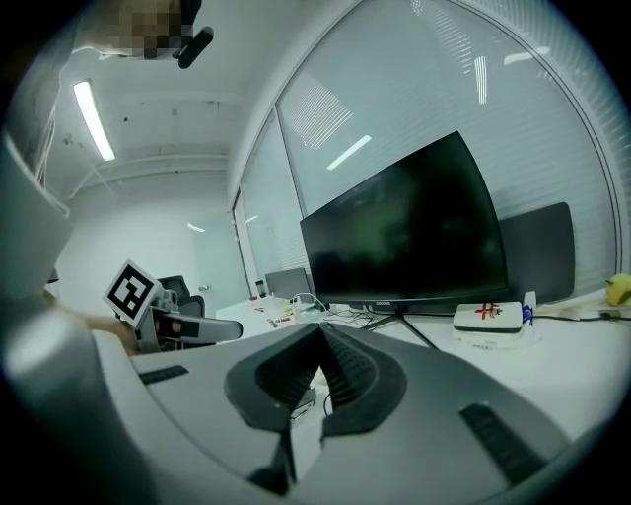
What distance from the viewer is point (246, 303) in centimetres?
145.1

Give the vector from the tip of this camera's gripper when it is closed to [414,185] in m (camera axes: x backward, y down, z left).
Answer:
(-0.191, -0.204, -0.230)

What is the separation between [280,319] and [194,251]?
254.8 centimetres

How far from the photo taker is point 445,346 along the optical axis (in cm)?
25.2

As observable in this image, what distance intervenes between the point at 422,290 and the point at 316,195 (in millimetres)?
668

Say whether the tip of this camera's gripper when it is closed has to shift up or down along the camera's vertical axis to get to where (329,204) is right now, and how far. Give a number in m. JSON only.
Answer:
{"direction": "up", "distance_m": 0.213}

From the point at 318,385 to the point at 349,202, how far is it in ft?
1.62

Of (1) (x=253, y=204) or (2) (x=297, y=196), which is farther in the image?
(1) (x=253, y=204)

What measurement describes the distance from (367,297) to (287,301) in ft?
2.85

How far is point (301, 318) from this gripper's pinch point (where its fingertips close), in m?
0.62

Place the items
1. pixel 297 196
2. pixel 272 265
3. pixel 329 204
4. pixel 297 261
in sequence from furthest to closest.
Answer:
1. pixel 272 265
2. pixel 297 261
3. pixel 297 196
4. pixel 329 204

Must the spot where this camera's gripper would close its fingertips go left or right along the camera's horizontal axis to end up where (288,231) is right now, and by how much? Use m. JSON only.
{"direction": "left", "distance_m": 0.212}

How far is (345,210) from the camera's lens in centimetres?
45.8

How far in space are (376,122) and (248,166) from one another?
5.410 feet

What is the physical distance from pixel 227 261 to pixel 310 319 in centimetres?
245.4

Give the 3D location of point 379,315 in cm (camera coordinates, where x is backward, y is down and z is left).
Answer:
(-52.3, 24.8, -23.0)

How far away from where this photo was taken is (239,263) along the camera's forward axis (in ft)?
8.47

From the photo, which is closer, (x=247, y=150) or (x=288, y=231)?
(x=288, y=231)

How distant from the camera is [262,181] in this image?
4.279ft

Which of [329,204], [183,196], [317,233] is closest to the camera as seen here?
[329,204]

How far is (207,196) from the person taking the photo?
2.50m

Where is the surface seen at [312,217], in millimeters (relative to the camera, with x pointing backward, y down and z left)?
(-583, -131, 27)

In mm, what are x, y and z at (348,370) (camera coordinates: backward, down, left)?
(-72, 69, -17)

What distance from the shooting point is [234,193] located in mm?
2198

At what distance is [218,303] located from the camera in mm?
2299

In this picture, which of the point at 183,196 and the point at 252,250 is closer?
the point at 252,250

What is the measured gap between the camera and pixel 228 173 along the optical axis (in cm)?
247.7
